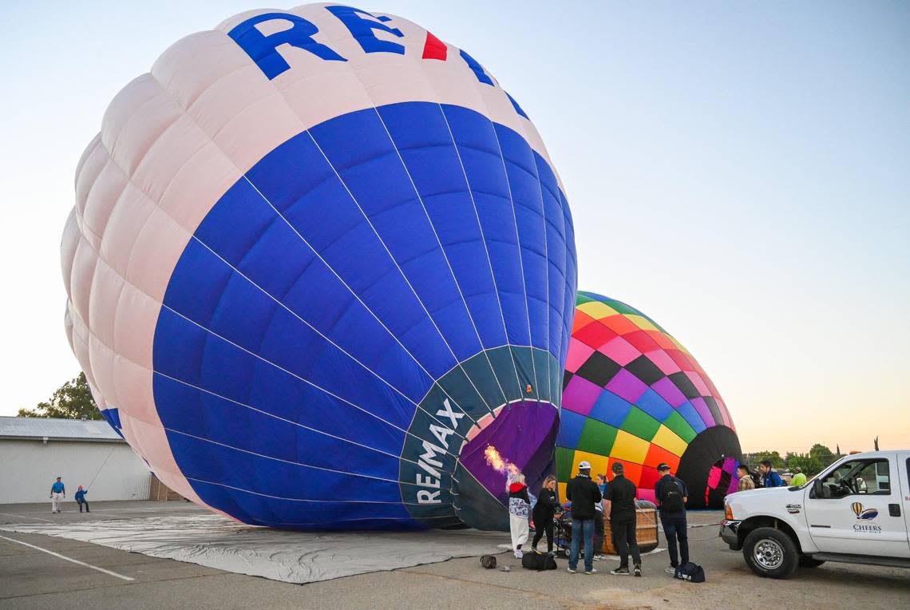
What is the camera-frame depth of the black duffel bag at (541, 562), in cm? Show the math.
Opposite edges: (521, 559), (557, 564)
Physical size across the line of sight ≈ 36.4 cm
Size in pixels = √((557 - 521)² + (564 - 559)²) = 36 px
Focal length ≈ 620 px
Distance = focal length × physical size / size in pixels = 620 × 36.4 / 36 = 626.9 cm
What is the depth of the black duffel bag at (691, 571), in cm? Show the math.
Opposite edges: (674, 569), (705, 576)
Physical size across the line of sight ≈ 30.3 cm
Size in pixels = √((705 - 674)² + (576 - 569)²) = 32 px
Distance = focal length × physical size / size in pixels = 620 × 30.3 / 32 = 587.1 cm
